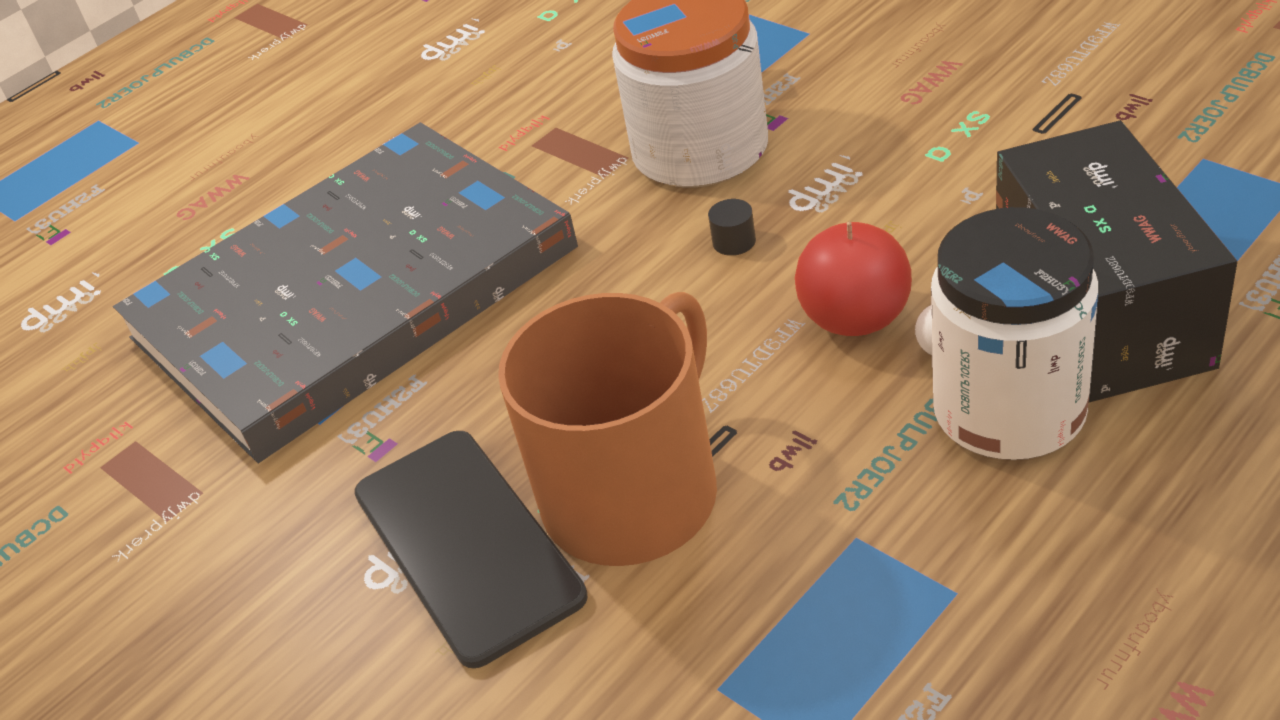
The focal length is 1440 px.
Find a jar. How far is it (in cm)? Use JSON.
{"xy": [1013, 332], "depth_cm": 64.7}
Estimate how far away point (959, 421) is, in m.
0.702
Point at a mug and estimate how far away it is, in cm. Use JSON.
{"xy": [625, 463], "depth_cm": 65.0}
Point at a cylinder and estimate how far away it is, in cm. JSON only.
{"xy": [732, 227], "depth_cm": 83.9}
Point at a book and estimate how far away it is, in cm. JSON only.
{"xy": [343, 285], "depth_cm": 84.8}
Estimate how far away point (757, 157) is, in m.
0.906
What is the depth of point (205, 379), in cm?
80.6
